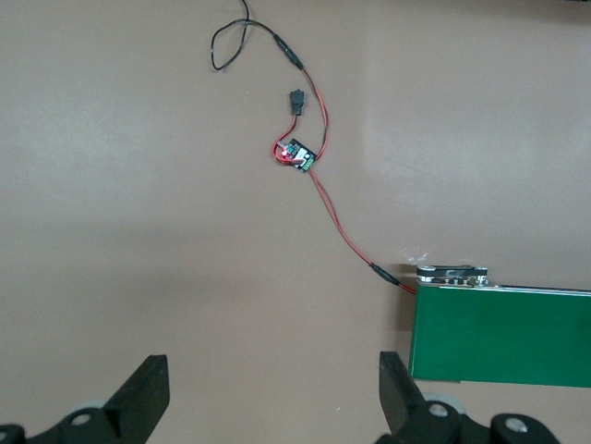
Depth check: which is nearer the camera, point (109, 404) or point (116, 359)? point (109, 404)
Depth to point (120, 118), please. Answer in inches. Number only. 22.7
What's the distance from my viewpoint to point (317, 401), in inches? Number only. 25.0
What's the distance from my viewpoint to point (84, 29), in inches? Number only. 22.1
